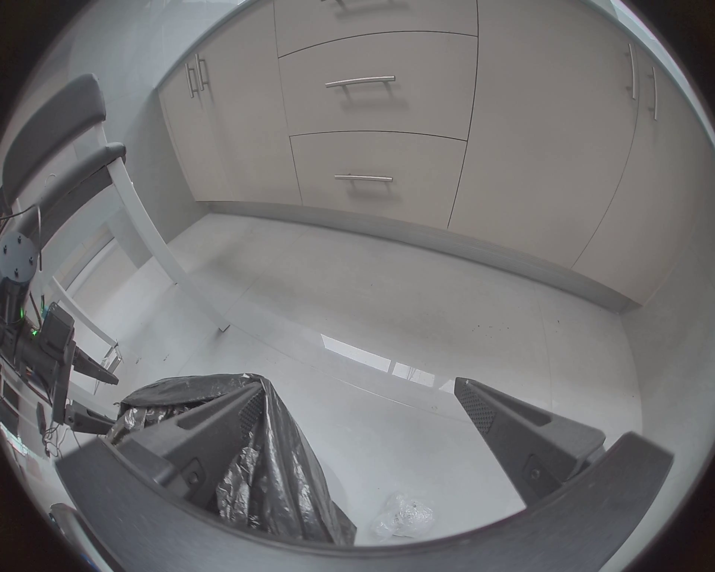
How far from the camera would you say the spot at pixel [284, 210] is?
0.730 m.
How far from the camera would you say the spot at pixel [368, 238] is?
0.652 m.
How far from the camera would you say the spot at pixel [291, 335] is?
0.409 m.
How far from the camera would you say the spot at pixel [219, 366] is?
0.353 m.
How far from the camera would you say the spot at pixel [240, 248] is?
0.661 m.
